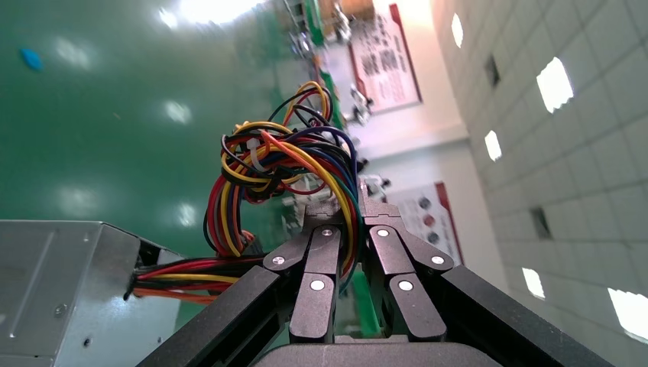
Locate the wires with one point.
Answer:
(283, 176)

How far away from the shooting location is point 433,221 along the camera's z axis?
734.0 centimetres

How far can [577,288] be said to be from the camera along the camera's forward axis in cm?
477.6

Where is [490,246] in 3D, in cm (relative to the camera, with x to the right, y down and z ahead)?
(354.3, 127.2, 712.9)

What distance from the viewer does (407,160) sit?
7.41 m

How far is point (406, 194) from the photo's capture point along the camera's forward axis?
747.0cm

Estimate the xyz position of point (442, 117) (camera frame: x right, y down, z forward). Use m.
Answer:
(2.492, -1.504, 7.148)

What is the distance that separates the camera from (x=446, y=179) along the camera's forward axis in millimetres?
7340

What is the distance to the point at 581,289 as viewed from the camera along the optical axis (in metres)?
4.67

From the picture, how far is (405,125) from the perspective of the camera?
7229mm

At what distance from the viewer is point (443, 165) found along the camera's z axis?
7.33 meters
